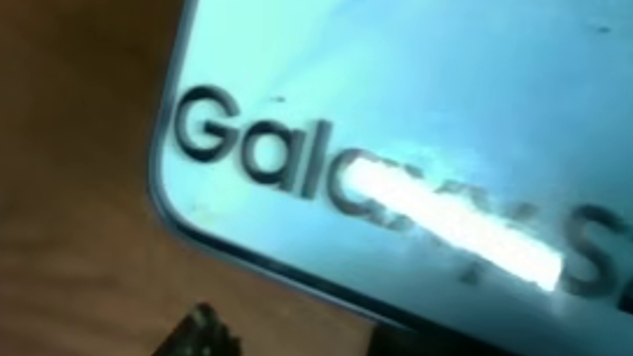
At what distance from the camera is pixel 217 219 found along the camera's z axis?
3.24 inches

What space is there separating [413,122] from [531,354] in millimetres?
24

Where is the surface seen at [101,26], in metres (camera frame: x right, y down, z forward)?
(-0.105, -0.075, 0.369)

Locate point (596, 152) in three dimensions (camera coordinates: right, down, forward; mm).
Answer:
(25, -2, 67)

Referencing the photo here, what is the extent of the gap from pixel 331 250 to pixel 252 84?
19 millimetres

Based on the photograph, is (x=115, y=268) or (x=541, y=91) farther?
(x=115, y=268)

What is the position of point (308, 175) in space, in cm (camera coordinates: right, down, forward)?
(-0.1, 0.0, 7.8)

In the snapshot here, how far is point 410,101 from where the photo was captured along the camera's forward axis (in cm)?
7.3

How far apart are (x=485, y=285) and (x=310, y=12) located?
32mm

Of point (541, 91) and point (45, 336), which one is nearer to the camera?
point (541, 91)

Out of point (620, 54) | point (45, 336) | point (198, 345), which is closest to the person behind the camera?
point (620, 54)

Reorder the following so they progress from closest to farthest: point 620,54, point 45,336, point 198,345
1. point 620,54
2. point 198,345
3. point 45,336

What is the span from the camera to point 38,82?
0.368 meters

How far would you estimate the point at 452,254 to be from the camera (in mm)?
73

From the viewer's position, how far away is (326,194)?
0.254 feet

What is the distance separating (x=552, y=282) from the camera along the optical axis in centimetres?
6.9

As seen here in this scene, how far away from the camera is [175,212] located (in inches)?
3.30

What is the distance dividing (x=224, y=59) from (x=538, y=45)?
0.033m

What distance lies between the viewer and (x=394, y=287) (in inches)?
2.98

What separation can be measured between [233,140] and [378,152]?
1.6 cm

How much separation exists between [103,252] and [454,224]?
11.13 inches

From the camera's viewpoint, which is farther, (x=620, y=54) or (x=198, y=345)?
(x=198, y=345)

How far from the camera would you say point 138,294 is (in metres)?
0.325
